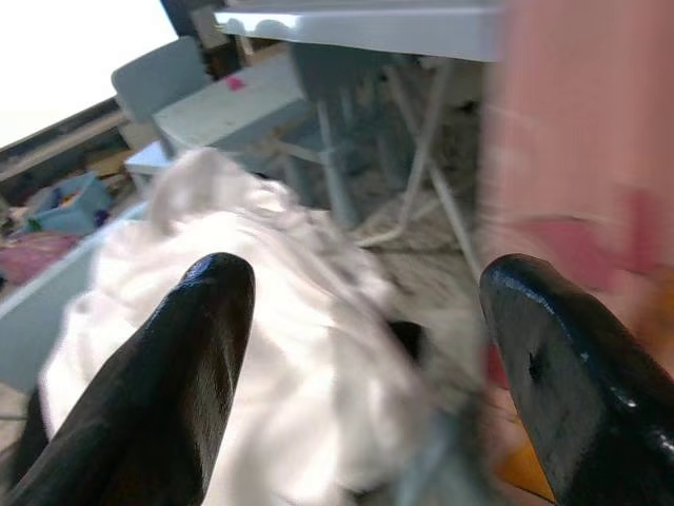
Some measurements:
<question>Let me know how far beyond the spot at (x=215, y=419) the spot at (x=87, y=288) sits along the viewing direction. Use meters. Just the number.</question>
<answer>0.359</answer>
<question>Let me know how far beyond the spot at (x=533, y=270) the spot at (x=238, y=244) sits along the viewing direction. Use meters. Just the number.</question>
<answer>0.176</answer>
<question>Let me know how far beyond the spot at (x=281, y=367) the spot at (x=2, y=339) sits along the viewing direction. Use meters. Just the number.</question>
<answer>0.191</answer>
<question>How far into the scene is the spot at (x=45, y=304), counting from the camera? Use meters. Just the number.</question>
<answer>0.419</answer>
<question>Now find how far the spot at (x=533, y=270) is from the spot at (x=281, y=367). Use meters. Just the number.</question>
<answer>0.160</answer>
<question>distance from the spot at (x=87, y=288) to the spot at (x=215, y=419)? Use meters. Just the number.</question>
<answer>0.429</answer>
